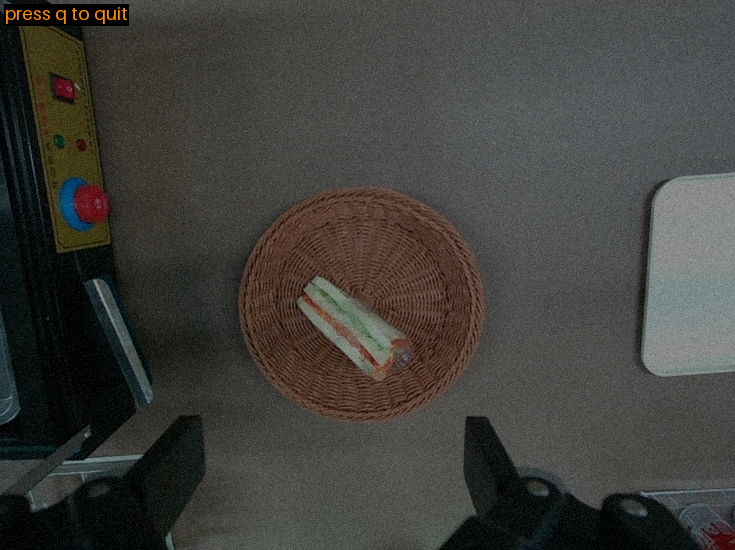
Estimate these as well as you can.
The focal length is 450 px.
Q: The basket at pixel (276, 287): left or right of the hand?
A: left
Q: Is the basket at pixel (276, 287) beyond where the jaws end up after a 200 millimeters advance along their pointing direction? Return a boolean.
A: true
